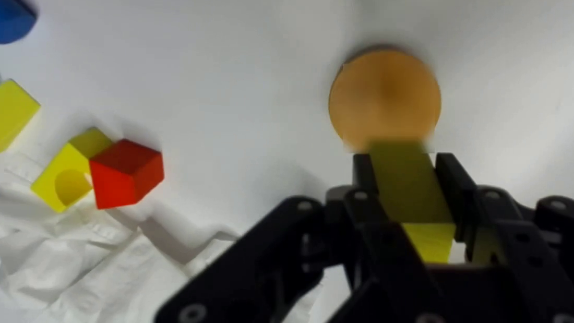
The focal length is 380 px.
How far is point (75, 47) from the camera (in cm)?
27.1
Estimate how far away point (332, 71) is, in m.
0.257
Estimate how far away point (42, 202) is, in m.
0.320
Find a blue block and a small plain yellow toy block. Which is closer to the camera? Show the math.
Blue block: pixel (15, 16), depth ~ 25.1 cm
Small plain yellow toy block: pixel (61, 186), depth ~ 29.1 cm
Compare the depths: 25.1 < 29.1
Closer: blue block
